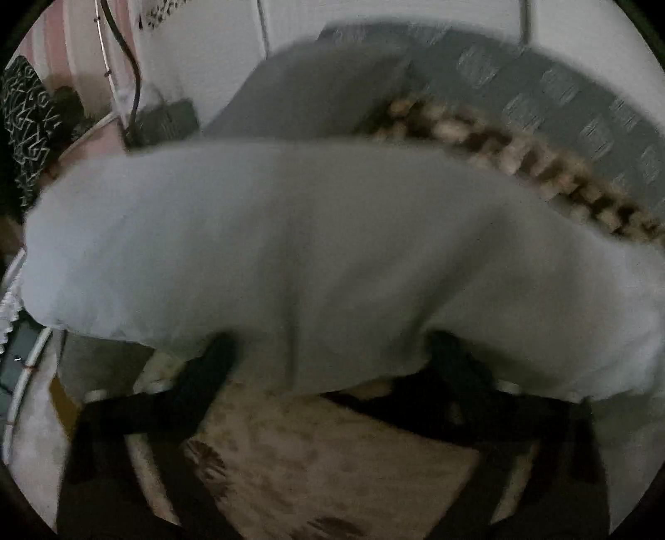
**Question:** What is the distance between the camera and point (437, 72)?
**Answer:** Roughly 364 mm from the viewpoint.

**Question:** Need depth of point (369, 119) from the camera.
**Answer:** 277 mm or so.

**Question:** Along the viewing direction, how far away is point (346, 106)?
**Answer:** Its depth is about 253 mm.

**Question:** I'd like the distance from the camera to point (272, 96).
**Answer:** Close to 290 mm.

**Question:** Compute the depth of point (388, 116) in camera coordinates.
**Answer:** I'd estimate 303 mm.

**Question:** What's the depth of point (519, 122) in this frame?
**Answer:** It's roughly 337 mm from the lens.

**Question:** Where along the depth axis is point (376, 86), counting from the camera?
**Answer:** Around 261 mm.

